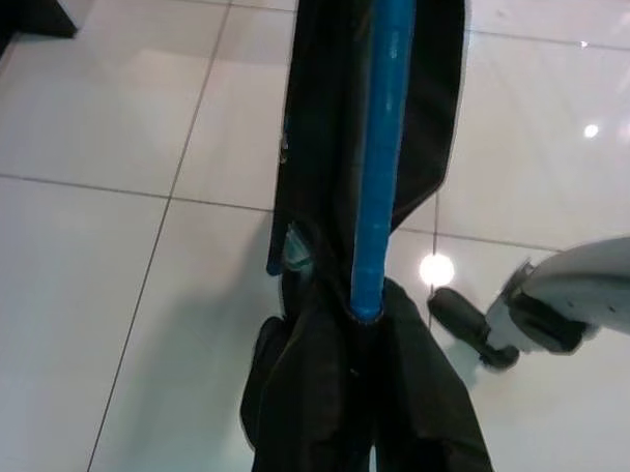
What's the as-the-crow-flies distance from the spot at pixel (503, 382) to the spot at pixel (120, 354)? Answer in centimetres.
64.5 centimetres
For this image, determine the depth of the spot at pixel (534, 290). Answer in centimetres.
42.6 centimetres
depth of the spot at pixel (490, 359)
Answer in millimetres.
688 millimetres
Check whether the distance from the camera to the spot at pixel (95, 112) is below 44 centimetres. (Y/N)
N
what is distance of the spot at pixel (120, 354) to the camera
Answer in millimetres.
719 millimetres
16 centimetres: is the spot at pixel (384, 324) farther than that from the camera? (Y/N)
N
